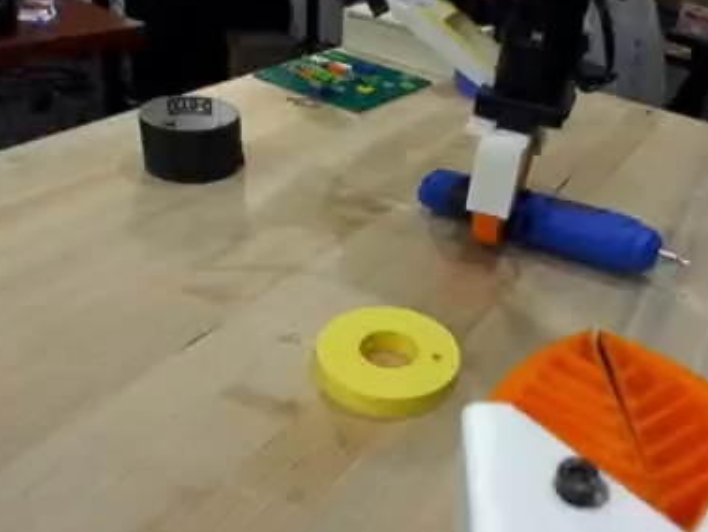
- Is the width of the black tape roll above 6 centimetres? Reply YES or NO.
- YES.
